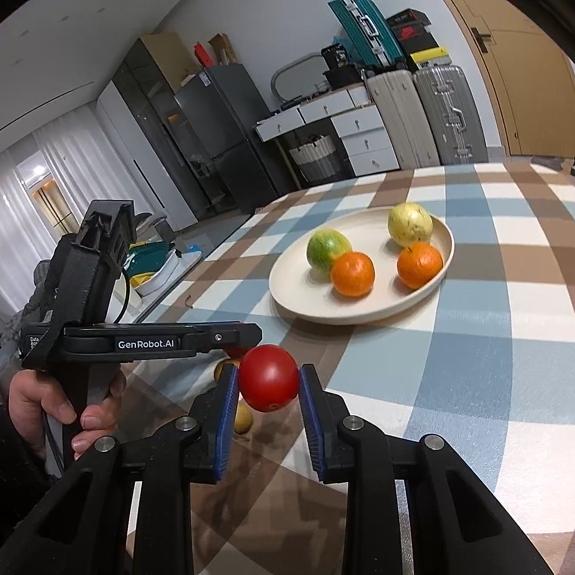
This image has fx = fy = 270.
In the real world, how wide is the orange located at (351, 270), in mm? 39 millimetres.
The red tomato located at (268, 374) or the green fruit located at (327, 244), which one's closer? The red tomato.
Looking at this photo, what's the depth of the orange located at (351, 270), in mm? 225 millimetres.
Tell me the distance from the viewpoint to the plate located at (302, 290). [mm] 292 millimetres.
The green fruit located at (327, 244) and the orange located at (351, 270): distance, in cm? 4.5 centimetres.
